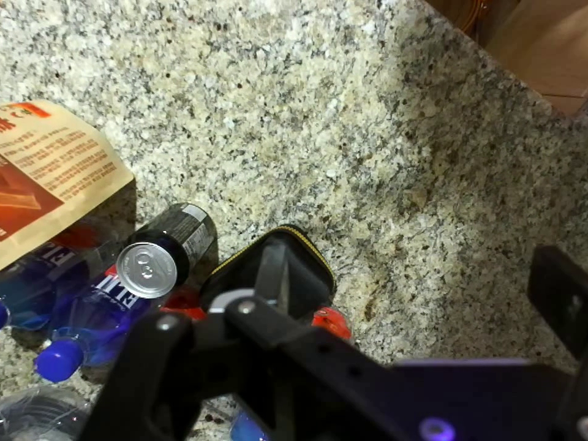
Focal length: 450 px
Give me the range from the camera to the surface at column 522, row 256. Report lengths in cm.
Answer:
50.4 centimetres
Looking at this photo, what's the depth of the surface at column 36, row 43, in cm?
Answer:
48.2 centimetres
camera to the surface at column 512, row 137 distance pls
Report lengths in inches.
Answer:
18.4 inches
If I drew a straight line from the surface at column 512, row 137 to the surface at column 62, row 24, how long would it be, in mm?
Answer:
480 millimetres
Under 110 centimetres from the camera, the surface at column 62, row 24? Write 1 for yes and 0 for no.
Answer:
1
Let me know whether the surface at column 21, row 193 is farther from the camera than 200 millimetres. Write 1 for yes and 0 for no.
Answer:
1
